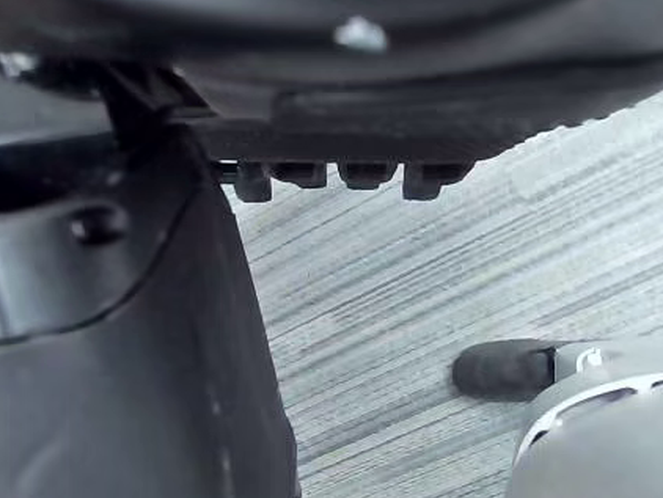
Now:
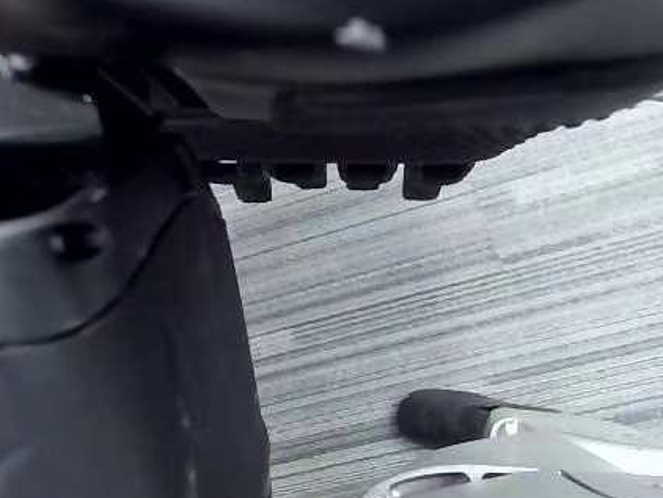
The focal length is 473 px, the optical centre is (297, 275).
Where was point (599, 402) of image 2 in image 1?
[654, 322]
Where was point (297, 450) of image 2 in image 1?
[361, 428]
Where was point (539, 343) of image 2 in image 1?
[582, 275]
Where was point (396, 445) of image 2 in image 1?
[459, 404]
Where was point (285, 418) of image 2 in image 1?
[342, 400]
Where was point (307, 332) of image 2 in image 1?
[346, 312]
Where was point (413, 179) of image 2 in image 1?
on the gripper
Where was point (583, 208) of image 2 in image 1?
[599, 131]
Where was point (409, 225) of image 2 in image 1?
hidden
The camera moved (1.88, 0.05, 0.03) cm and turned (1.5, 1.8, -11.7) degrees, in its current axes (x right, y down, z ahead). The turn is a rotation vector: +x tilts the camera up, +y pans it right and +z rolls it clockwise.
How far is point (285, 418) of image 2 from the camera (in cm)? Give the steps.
In image 1: (342, 400)
Lens distortion: small
Corrected for the turn = (342, 400) rotated by (-1.5, -1.8, 11.7) degrees = (300, 418)
Disparity in x = 300 − 285 = 15 px
Pixels from centre = 300 − 297 = 3 px
Depth = (focal length × move right − pixels from centre × move ahead) ÷ disparity = (473 × 1.88 − 3 × 0.03) ÷ 15 = (889.24 − 0.09) ÷ 15 = 889.15 ÷ 15 = 59.3 cm
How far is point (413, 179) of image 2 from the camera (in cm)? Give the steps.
In image 1: it moves with the camera, so can't triangulate
Depth by eye ≈ 9.1 cm
